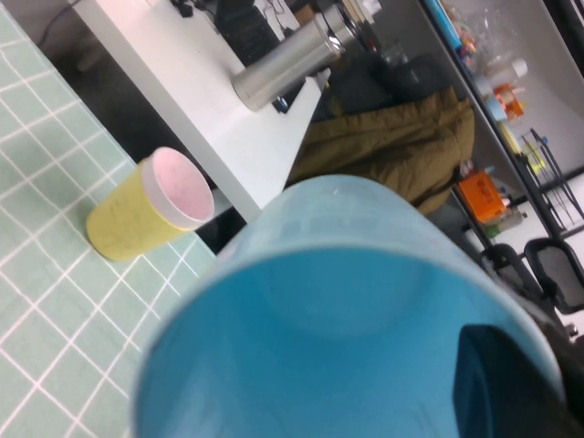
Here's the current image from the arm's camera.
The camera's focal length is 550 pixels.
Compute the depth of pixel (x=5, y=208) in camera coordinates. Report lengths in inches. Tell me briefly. Pixel (x=5, y=208) has a depth from the camera of 17.6 in.
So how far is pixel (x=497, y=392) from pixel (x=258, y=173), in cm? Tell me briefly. The distance separating pixel (x=497, y=392) and pixel (x=258, y=173) is roughly 85.0 cm.
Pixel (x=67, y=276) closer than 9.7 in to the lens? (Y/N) N
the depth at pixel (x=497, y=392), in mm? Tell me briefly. Looking through the camera, pixel (x=497, y=392) is about 86 mm away.
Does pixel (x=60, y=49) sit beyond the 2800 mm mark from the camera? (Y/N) N
